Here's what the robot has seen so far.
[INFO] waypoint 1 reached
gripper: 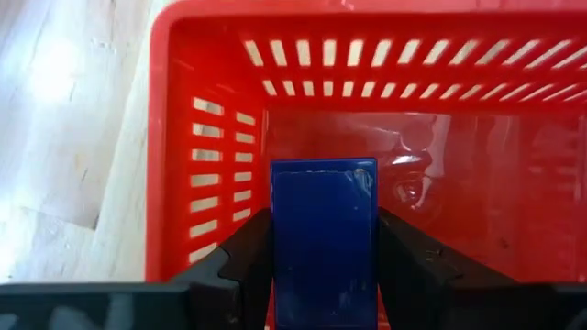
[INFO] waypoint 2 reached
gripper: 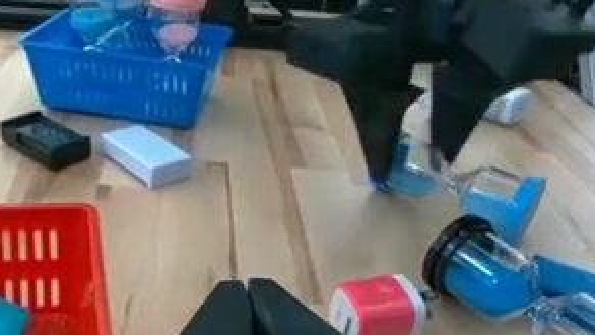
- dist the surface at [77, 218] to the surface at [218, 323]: 21.7cm.
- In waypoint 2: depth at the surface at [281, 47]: 72.7cm.
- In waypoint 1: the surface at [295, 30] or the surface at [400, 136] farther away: The surface at [400, 136].
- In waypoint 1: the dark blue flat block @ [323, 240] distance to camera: 8.9cm.
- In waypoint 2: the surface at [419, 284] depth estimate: 37.4cm.
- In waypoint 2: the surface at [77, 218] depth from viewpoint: 28.4cm.
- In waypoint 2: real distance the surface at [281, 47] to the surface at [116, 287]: 44.8cm.
